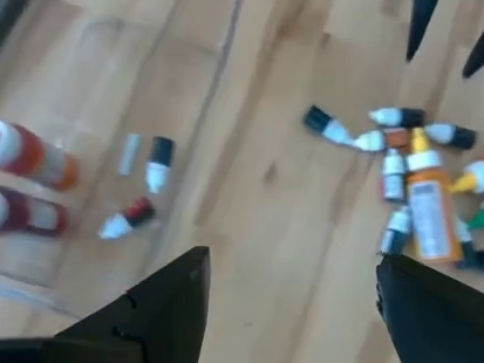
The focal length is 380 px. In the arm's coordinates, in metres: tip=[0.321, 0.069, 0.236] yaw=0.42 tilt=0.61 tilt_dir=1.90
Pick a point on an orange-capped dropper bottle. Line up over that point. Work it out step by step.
Orange-capped dropper bottle: at (0, 143)
Spot straight below the gripper: (258, 288)
Offset right in the picture ~ -0.174 m
Offset up in the picture ~ 0.088 m
Picture right, in the arm's axes = (cos(yaw), sin(yaw)) = (cos(0.42), sin(0.42)) = (0.913, 0.408)
Picture up, in the arm's axes = (-sin(yaw), cos(yaw)) = (-0.408, 0.913)
Move = offset right * picture right + offset up * picture up = -0.174 * (0.913, 0.408) + 0.088 * (-0.408, 0.913) = (-0.195, 0.009) m
Target = tip + move = (0.321, 0.069) + (-0.195, 0.009) = (0.126, 0.078) m
Distance to move = sqrt((-0.195)**2 + 0.009**2) = 0.195 m
Lined up before the move (within 0.02 m)? 0.195 >= 0.02, so no
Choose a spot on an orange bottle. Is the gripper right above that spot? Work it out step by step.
Orange bottle: at (430, 201)
Spot straight below the gripper: (258, 288)
Offset right in the picture ~ 0.160 m
Offset up in the picture ~ 0.078 m
Picture right, in the arm's axes = (cos(yaw), sin(yaw)) = (cos(0.42), sin(0.42)) = (0.913, 0.408)
Picture up, in the arm's axes = (-sin(yaw), cos(yaw)) = (-0.408, 0.913)
Move = offset right * picture right + offset up * picture up = 0.160 * (0.913, 0.408) + 0.078 * (-0.408, 0.913) = (0.114, 0.136) m
Target = tip + move = (0.321, 0.069) + (0.114, 0.136) = (0.435, 0.205) m
Distance to move = sqrt(0.114**2 + 0.136**2) = 0.177 m
Lined up (within 0.02 m)? 0.177 >= 0.02, so no
